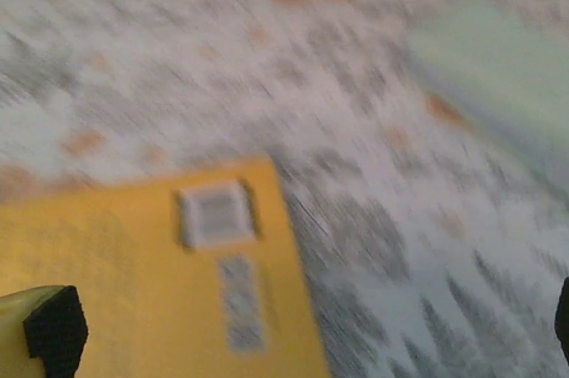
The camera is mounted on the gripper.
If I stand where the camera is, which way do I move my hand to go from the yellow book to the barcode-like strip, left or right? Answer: Right
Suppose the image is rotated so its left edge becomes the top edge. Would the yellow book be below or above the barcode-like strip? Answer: Above
